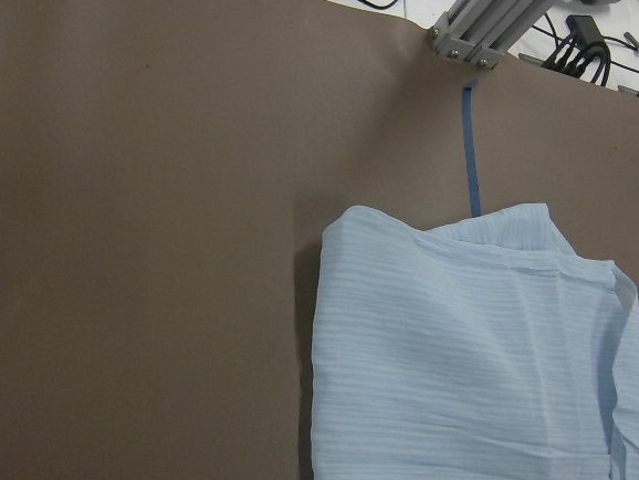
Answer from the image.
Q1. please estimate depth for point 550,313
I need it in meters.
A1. Roughly 0.425 m.

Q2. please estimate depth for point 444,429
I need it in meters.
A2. Roughly 0.355 m.

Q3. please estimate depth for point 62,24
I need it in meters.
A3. Roughly 0.363 m.

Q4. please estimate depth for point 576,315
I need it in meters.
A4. Roughly 0.434 m.

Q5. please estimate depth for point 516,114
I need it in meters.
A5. Roughly 0.498 m.

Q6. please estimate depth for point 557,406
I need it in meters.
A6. Roughly 0.394 m.

